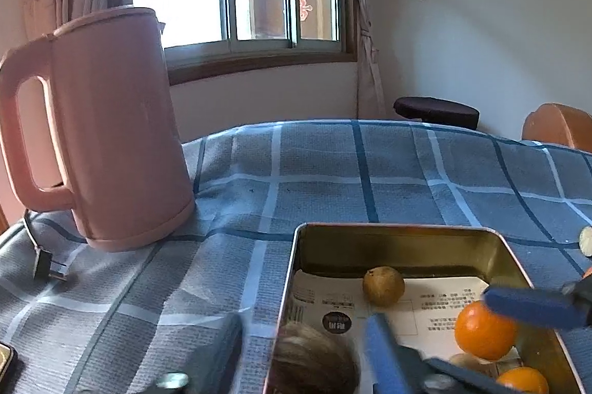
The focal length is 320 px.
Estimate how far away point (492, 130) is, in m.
2.09
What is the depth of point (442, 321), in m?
0.19
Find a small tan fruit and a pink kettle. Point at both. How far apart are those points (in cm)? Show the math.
Small tan fruit: at (383, 284), depth ~ 19.7 cm
Pink kettle: at (126, 192), depth ~ 26.0 cm
Gap in the image plane ~ 22.7 cm
Depth gap = 26.0 - 19.7 = 6.3 cm
Straight-line distance = sqrt(gap in the image plane**2 + depth gap**2) = sqrt(22.7**2 + 6.3**2) = 23.6 cm
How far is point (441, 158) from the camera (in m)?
0.37
